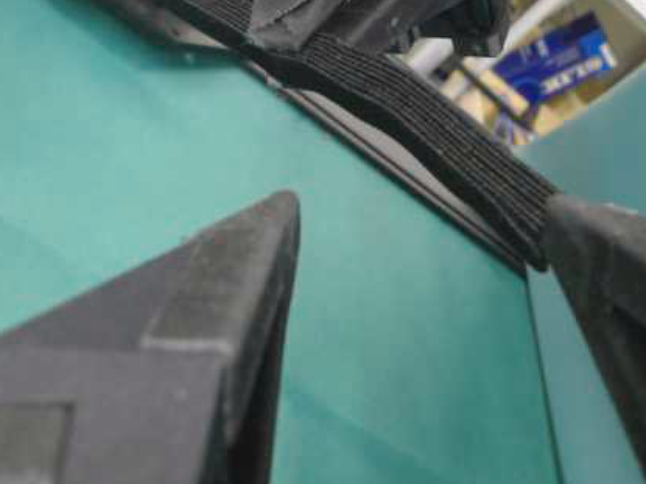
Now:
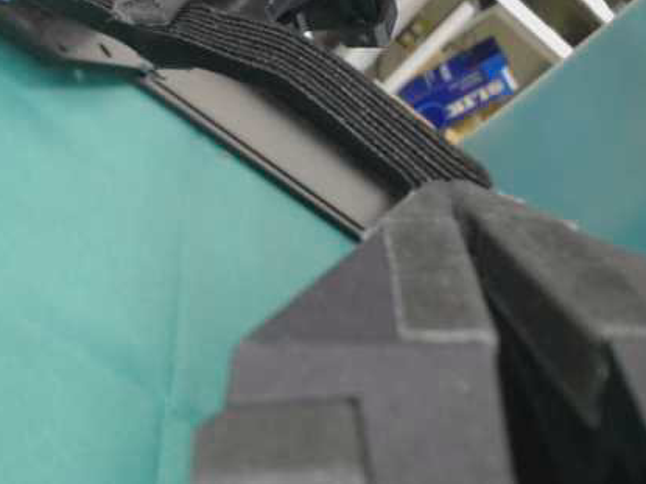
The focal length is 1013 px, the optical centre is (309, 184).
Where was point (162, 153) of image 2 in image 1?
[267, 135]
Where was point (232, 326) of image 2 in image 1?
[332, 307]
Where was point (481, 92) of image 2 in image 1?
[579, 69]
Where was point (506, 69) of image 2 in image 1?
[605, 45]
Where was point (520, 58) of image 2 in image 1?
[620, 33]
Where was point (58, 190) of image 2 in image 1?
[169, 171]
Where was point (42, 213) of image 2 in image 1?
[155, 194]
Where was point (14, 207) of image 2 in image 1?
[129, 188]
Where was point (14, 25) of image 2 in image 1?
[130, 10]
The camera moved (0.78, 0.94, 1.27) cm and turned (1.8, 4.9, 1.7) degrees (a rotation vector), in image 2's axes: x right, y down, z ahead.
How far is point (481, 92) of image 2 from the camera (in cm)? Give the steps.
In image 1: (579, 69)
Lens distortion: small
Without the rotation = (579, 69) rotated by (-1.8, -4.9, -1.7) degrees = (484, 96)
Disparity in y = 96 − 92 = 4 px, too small to triangulate
Estimated depth ≈ 286.3 cm
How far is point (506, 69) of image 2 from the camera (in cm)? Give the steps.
In image 1: (605, 45)
Lens distortion: small
Without the rotation = (605, 45) rotated by (-1.8, -4.9, -1.7) degrees = (508, 73)
Disparity in y = 73 − 69 = 4 px, too small to triangulate
Estimated depth ≈ 285.5 cm
